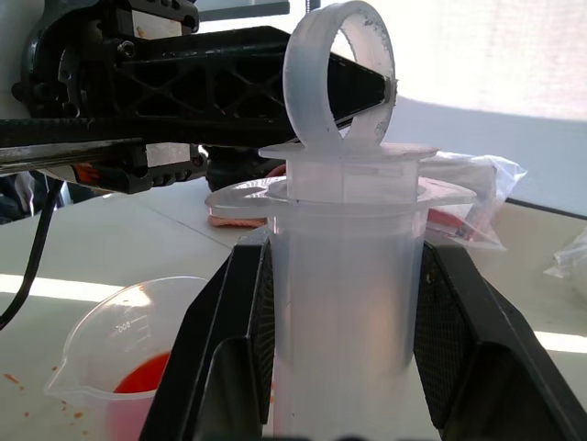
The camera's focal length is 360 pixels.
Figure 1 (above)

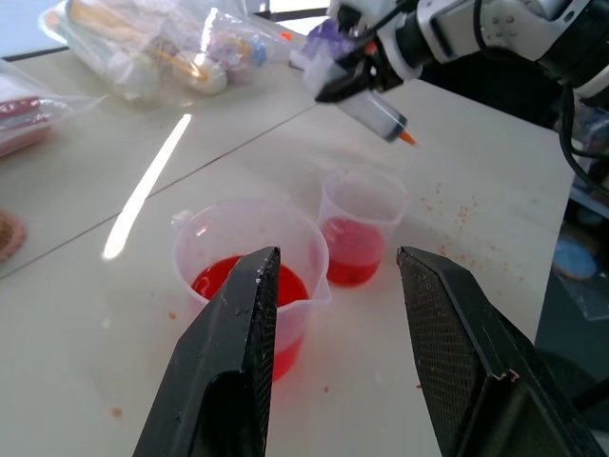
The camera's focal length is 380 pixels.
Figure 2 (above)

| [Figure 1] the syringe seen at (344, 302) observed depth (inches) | 3.1 |
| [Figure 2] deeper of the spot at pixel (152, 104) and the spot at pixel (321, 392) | spot at pixel (152, 104) |
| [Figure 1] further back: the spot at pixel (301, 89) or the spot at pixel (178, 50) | spot at pixel (178, 50) |
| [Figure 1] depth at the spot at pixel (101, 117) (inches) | 3.9 |
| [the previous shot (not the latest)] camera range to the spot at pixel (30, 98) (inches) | 4.2 |
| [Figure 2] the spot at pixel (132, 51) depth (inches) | 19.8 |
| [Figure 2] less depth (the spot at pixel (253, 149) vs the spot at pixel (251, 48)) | spot at pixel (253, 149) |
